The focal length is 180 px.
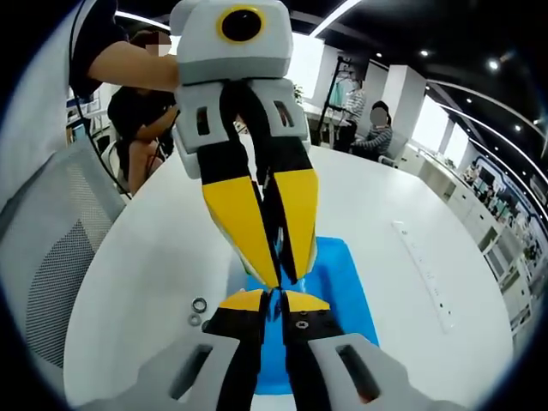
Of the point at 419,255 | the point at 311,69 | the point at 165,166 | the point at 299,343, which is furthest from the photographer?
the point at 311,69

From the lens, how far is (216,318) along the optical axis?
6.8 cm

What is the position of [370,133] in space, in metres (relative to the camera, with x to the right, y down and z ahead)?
(1.159, -0.872, 1.832)

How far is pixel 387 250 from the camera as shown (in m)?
0.292

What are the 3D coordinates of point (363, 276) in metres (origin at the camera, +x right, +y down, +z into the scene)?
(0.136, 0.108, 0.238)

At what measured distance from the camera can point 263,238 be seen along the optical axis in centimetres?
6.8

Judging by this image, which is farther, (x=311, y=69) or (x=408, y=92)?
(x=311, y=69)

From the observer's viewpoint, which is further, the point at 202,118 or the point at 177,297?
the point at 177,297

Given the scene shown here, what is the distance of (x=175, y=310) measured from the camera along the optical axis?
0.154 metres

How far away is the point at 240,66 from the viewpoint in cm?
9.0

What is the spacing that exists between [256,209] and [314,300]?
0.061 m

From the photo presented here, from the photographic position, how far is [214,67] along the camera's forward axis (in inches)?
3.32

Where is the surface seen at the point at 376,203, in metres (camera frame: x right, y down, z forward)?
(0.270, -0.006, 0.427)

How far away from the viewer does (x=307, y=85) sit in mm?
3420

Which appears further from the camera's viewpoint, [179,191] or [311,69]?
[311,69]

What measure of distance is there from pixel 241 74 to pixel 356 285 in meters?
0.222

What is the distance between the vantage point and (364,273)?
0.798 feet

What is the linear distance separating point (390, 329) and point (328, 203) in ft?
0.912

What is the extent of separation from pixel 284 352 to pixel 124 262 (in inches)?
9.08

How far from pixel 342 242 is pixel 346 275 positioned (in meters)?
0.044

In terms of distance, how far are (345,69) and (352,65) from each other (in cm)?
10.3

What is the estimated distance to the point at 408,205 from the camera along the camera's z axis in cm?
47.1

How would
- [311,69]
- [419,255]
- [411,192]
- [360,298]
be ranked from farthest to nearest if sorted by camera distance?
[311,69] > [411,192] > [419,255] > [360,298]
